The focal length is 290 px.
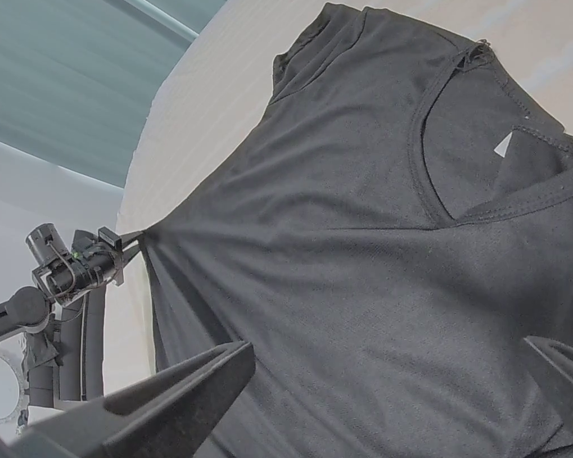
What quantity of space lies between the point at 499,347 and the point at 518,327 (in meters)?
0.015

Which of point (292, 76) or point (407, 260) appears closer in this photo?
point (407, 260)

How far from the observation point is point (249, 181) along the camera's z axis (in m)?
0.355

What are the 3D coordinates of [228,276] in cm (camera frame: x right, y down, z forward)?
(-6.7, 5.4, 34.1)

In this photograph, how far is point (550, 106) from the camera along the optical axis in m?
0.119

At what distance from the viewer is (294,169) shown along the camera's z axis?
0.290 metres

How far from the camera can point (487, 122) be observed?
14.9 cm

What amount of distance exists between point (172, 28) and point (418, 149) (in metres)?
1.744

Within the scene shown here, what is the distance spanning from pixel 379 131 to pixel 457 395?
19.7 cm

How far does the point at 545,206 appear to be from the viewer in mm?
107

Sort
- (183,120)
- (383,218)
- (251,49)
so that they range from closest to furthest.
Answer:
1. (383,218)
2. (251,49)
3. (183,120)

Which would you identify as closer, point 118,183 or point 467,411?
point 467,411

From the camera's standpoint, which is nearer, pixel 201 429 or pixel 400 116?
pixel 201 429

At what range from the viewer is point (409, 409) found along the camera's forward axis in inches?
5.82

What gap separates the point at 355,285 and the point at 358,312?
0.73 inches

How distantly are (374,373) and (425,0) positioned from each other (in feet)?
1.102

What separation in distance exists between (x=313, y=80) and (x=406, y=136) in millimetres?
158

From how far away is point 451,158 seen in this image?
0.547 feet

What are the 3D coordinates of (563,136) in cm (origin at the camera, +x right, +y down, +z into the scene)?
(14.8, -4.9, 10.6)

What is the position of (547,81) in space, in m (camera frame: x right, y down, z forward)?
(0.161, -0.095, 0.121)

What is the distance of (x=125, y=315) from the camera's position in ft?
2.394

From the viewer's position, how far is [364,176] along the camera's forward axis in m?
0.221

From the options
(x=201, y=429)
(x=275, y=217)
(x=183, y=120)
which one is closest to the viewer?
(x=201, y=429)
